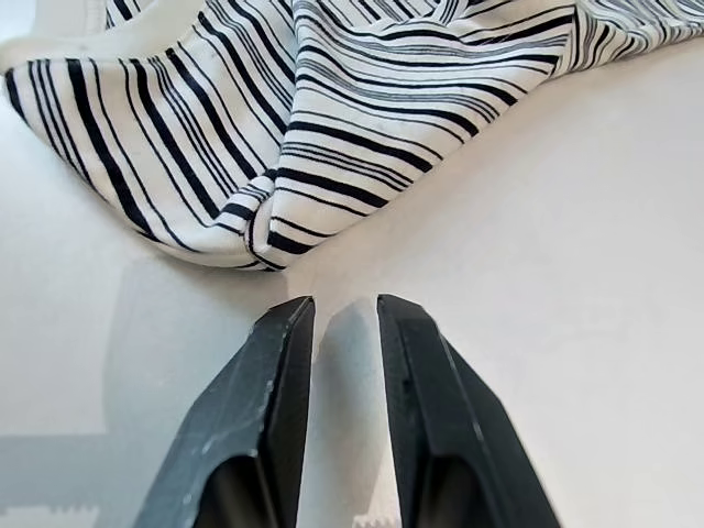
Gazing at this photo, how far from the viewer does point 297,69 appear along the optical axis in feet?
0.435

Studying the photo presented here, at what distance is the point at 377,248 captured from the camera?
126 millimetres

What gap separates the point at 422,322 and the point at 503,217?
92mm

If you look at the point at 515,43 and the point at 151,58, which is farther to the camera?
the point at 515,43

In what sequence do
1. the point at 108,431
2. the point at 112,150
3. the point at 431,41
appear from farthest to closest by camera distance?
the point at 431,41, the point at 112,150, the point at 108,431

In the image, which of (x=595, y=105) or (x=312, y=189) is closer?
(x=312, y=189)

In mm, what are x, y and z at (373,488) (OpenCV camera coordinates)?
(7, 58, 95)

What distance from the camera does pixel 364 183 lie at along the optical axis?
12.0cm

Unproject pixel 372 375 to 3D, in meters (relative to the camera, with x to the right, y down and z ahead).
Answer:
(0.007, 0.030, 0.109)

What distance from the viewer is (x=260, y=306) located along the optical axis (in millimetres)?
109

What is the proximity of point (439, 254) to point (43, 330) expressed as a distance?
0.426 ft

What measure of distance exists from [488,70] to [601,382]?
5.55 inches

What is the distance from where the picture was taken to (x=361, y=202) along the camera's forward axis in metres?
0.119

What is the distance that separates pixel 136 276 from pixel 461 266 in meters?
0.113

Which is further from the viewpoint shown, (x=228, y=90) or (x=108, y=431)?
(x=228, y=90)

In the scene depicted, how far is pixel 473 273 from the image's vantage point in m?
0.131

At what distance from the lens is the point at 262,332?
0.243 ft

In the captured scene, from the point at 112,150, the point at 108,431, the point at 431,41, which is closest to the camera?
the point at 108,431

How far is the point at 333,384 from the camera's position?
10.5 centimetres

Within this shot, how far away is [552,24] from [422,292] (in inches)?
6.46

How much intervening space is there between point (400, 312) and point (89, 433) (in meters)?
0.087

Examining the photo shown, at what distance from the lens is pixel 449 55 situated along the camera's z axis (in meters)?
0.156

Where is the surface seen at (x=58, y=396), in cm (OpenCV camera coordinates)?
(-7.8, 3.0, 8.9)
